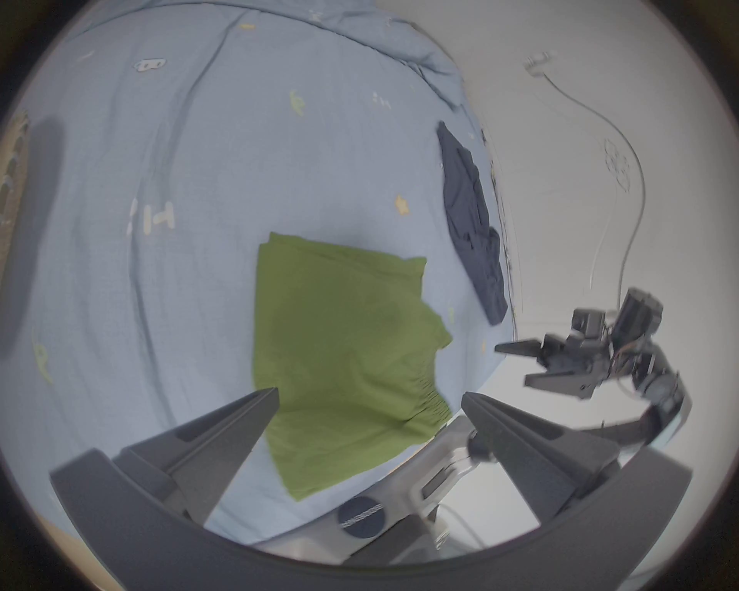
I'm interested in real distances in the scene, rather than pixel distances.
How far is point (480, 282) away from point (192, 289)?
553 millimetres

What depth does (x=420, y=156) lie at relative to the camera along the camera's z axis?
0.368 metres

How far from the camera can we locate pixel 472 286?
1.567 feet

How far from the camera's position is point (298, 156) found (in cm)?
20.5

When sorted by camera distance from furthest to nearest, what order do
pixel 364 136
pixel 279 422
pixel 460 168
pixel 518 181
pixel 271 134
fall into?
pixel 518 181 → pixel 460 168 → pixel 364 136 → pixel 271 134 → pixel 279 422

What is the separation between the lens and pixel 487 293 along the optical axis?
1.615 ft

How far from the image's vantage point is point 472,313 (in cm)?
46.9

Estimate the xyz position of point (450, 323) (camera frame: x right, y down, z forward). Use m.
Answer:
(0.170, 0.058, 0.398)

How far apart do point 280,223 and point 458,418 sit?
57.5cm

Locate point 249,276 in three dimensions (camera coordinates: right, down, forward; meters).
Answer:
(-0.116, -0.018, 0.173)

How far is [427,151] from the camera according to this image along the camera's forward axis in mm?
390

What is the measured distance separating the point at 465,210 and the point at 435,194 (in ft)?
0.399

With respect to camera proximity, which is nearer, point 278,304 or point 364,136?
point 278,304

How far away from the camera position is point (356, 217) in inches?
10.17

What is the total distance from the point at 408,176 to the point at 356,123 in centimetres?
13.2

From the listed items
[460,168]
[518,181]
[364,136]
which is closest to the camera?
[364,136]

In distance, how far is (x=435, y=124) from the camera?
1.427ft

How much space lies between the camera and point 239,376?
161 millimetres

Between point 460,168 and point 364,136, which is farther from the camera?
point 460,168

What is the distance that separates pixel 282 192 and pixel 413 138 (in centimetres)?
34.5

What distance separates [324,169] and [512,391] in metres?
1.063

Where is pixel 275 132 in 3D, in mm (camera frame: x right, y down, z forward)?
(-114, -198, 185)

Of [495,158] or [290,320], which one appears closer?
[290,320]
